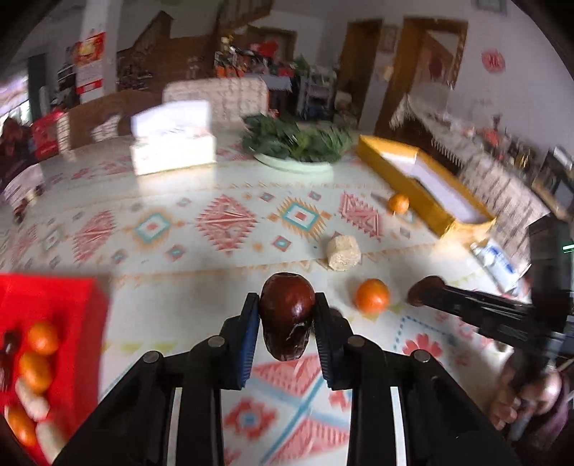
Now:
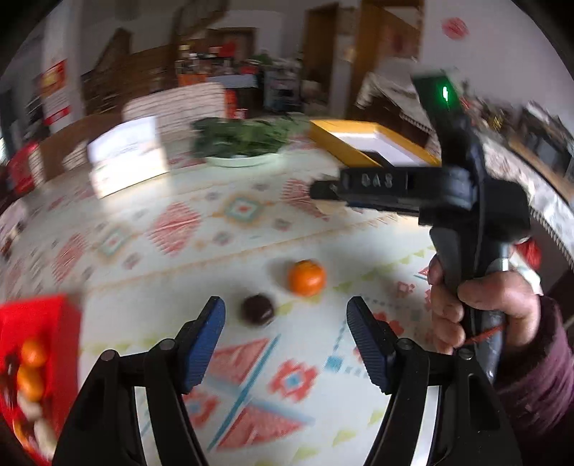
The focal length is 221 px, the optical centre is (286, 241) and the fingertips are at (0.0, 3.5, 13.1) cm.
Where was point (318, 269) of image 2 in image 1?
[385, 289]
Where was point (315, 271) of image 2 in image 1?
[382, 291]
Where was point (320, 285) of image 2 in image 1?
[384, 305]
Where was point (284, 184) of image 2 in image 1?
[338, 197]
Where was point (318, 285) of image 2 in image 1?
[382, 305]
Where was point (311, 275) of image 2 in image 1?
[377, 294]
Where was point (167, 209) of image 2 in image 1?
[216, 202]
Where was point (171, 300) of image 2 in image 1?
[226, 303]
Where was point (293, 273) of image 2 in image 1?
[361, 290]
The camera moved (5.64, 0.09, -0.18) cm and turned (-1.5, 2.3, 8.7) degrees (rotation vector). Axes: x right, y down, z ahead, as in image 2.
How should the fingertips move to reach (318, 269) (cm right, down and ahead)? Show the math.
In image 1: (385, 289)
Lens distortion: too large to triangulate
Depth ≈ 18.6 cm
Right of the camera = (x − centre x) × depth / focal length = (318 − 286) × 18.6 / 221 = 2.7 cm
Down from the camera = (y − centre y) × depth / focal length = (269 − 241) × 18.6 / 221 = 2.4 cm
Offset = (right, down, depth) − fingertips = (2.7, 2.4, 18.6) − (0.0, 3.5, 13.1) = (2.7, -1.1, 5.5) cm
Between the fingers? no
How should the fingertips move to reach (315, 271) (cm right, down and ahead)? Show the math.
In image 1: (382, 291)
Lens distortion: too large to triangulate
Depth ≈ 18.3 cm
Right of the camera = (x − centre x) × depth / focal length = (315 − 286) × 18.3 / 221 = 2.4 cm
Down from the camera = (y − centre y) × depth / focal length = (271 − 241) × 18.3 / 221 = 2.5 cm
Offset = (right, down, depth) − fingertips = (2.4, 2.5, 18.3) − (0.0, 3.5, 13.1) = (2.4, -1.0, 5.2) cm
Between the fingers? no
